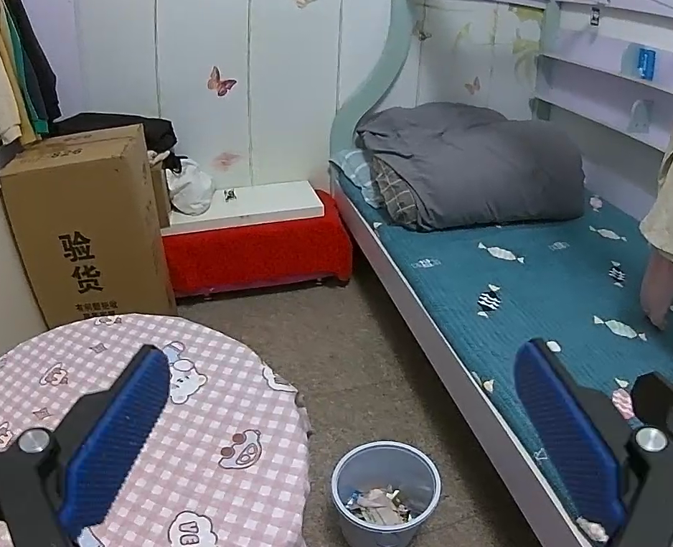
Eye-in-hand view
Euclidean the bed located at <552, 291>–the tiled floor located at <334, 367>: 81 cm
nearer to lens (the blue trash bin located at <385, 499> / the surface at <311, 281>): The blue trash bin located at <385, 499>
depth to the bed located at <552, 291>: 126 cm
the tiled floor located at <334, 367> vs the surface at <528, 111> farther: The surface at <528, 111>
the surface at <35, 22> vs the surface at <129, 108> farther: The surface at <129, 108>
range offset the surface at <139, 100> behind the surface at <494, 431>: 73 cm
